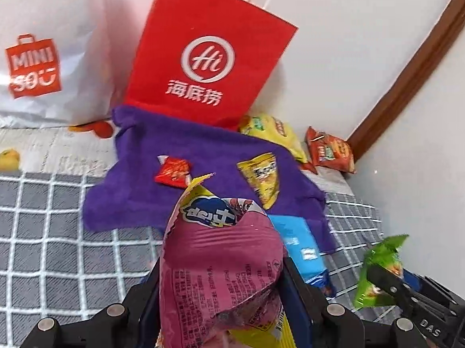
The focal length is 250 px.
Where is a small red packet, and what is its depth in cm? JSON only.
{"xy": [174, 170], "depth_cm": 33.8}
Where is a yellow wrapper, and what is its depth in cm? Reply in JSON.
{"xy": [259, 170], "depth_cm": 40.0}
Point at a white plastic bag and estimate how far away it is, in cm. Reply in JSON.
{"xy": [39, 46], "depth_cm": 20.5}
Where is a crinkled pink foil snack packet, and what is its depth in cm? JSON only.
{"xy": [223, 250], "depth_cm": 10.0}
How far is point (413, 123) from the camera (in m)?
0.550
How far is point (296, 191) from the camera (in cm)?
45.0
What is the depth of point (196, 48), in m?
0.328
